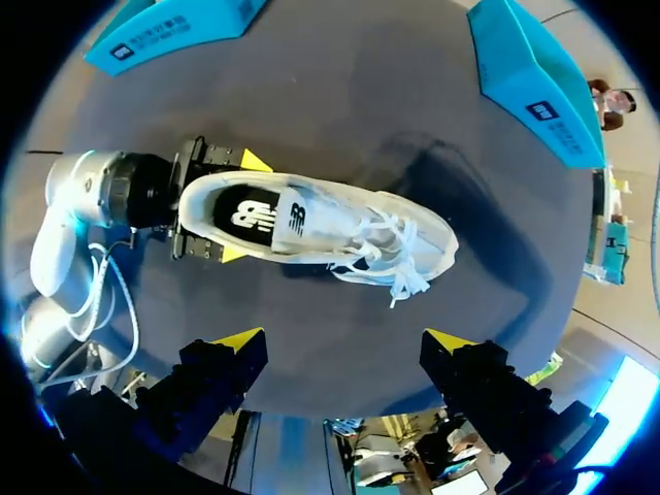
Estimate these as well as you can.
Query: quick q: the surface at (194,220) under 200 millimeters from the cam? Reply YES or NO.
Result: YES
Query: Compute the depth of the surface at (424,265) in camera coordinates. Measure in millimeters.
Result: I'd estimate 220 millimeters.
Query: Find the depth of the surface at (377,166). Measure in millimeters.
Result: The depth is 253 millimeters.
